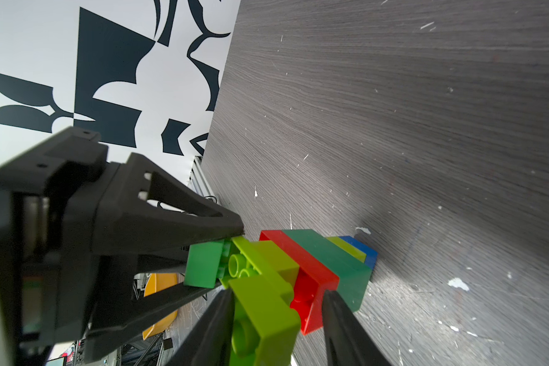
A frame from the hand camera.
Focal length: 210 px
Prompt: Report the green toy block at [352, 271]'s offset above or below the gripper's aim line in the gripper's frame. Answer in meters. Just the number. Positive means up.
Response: -0.027

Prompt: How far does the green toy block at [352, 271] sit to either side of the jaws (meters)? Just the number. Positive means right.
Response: +0.047

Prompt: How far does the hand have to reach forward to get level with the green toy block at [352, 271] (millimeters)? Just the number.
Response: 40

